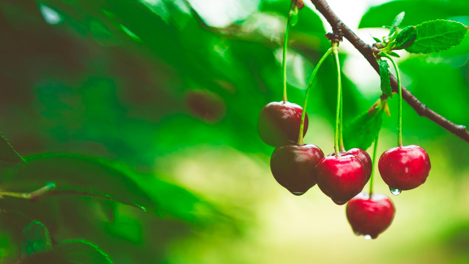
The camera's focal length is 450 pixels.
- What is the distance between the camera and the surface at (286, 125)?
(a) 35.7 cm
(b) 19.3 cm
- b
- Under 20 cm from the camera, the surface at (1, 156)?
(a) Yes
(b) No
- a
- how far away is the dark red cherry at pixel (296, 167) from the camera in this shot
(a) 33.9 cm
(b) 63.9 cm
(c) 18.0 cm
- c
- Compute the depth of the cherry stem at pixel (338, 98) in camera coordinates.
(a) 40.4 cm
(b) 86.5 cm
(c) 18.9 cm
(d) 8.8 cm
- c
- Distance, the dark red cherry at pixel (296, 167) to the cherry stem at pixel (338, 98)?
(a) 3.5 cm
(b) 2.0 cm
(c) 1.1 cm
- a
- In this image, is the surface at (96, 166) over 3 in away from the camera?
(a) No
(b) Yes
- b
